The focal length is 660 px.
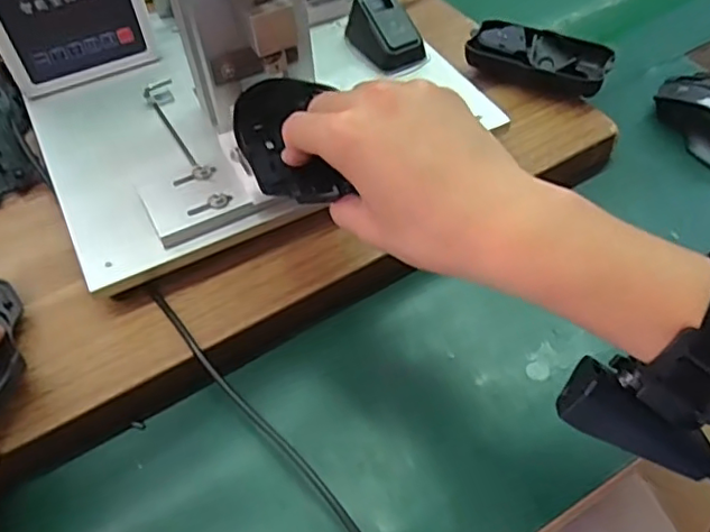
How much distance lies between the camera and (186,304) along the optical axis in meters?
0.409

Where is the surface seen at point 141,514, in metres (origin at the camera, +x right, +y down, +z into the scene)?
(-0.115, 0.134, 0.356)

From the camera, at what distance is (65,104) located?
1.643 feet

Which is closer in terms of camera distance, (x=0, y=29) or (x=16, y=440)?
(x=16, y=440)

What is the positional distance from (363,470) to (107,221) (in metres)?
0.221

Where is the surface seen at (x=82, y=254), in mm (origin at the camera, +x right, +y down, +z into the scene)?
(-168, -7, 406)

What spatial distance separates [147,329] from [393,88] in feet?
0.685

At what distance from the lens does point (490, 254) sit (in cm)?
28.8

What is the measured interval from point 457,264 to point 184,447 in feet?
0.650

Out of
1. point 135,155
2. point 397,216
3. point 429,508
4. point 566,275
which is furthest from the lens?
point 135,155

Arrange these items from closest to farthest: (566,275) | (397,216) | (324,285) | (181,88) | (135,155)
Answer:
(566,275) → (397,216) → (324,285) → (135,155) → (181,88)

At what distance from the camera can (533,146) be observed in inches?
18.85

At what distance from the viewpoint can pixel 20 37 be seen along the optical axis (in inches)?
18.64

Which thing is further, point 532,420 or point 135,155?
point 135,155

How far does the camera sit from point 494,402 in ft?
1.280

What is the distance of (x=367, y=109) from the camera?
0.993ft

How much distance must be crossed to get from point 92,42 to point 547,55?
1.167ft

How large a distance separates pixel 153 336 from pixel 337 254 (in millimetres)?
124

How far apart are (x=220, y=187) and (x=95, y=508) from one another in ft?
0.655

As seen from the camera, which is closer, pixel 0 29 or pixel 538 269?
pixel 538 269

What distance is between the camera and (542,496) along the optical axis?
353 millimetres

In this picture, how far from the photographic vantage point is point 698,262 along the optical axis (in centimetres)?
27.5

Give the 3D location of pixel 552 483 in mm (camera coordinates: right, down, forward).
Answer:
(108, 119, 359)
